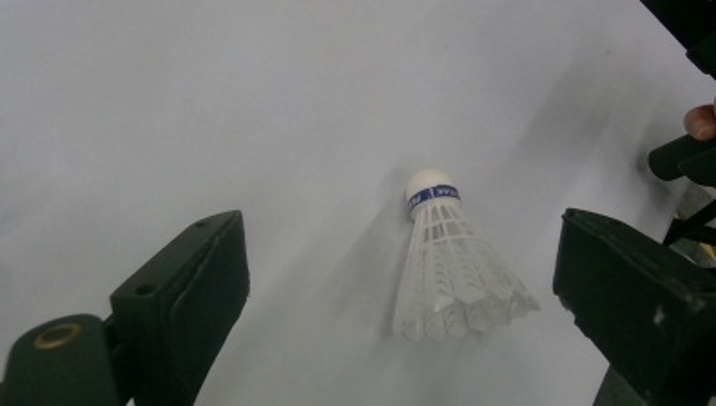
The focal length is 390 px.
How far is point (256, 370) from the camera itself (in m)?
0.163

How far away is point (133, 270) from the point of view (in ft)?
0.524

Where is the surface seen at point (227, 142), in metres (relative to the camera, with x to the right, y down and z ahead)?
(-0.062, -0.029, 0.188)

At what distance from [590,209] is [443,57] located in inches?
5.34

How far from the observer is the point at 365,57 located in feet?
0.750

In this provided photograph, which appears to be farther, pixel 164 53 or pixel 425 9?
pixel 425 9

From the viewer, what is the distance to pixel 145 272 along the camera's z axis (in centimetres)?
7.0

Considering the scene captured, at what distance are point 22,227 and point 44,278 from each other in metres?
0.022

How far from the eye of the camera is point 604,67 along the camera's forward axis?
0.297m

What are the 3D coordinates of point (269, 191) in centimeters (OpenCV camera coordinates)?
(-4.2, -0.6, 18.8)

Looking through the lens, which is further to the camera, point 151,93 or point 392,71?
point 392,71

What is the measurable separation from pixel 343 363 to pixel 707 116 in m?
0.238

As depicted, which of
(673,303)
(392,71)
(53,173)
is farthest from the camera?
(392,71)

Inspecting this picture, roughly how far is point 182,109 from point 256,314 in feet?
0.331

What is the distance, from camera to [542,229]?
23.3cm

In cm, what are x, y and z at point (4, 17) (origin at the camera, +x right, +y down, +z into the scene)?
(-15.3, -8.0, 17.2)

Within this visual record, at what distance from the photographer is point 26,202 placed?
0.155 m

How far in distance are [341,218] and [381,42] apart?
0.114 metres

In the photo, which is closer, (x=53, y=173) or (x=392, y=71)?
(x=53, y=173)

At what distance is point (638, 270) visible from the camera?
6.7 centimetres

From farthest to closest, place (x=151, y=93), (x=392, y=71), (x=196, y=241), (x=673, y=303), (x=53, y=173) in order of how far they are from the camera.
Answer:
1. (x=392, y=71)
2. (x=151, y=93)
3. (x=53, y=173)
4. (x=196, y=241)
5. (x=673, y=303)

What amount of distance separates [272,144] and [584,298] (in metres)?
0.153

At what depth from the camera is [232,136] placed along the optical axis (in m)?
0.189
